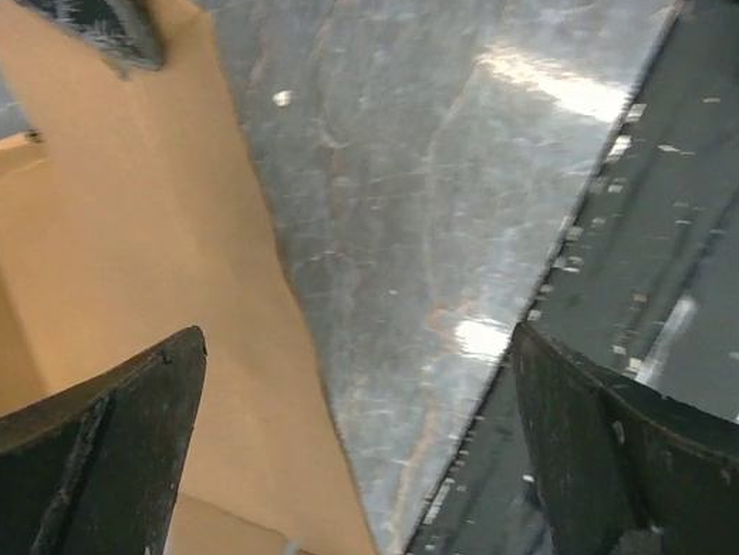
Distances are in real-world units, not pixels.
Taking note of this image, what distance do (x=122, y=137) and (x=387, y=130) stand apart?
12.2cm

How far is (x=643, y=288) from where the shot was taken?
266 mm

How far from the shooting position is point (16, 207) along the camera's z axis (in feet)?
0.981

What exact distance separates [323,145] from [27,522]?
0.223 metres

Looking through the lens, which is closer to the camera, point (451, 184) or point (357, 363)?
point (451, 184)

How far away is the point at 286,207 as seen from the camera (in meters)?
0.281

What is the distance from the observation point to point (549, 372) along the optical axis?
11.9 centimetres

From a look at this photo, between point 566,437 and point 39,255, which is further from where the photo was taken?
point 39,255

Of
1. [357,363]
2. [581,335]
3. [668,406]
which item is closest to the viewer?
[668,406]

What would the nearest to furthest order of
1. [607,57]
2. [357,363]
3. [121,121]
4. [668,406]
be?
[668,406] < [121,121] < [607,57] < [357,363]

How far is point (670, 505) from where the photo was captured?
2.91 inches

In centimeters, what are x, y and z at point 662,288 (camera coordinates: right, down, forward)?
(13.9, 0.5, 26.4)

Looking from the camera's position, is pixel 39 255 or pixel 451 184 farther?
pixel 39 255

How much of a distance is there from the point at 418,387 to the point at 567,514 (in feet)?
0.608

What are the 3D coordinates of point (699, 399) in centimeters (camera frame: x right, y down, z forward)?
(16.2, 6.0, 27.4)

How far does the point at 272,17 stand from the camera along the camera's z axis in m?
0.259

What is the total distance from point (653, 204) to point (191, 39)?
211mm

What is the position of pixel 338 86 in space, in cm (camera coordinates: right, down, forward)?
(-1.5, -9.1, 26.3)

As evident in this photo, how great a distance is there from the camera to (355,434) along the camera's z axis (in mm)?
306

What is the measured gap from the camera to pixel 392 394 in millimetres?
298

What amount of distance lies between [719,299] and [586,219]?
0.073 m

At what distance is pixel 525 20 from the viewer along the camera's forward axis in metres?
0.246

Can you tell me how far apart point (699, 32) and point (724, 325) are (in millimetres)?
134
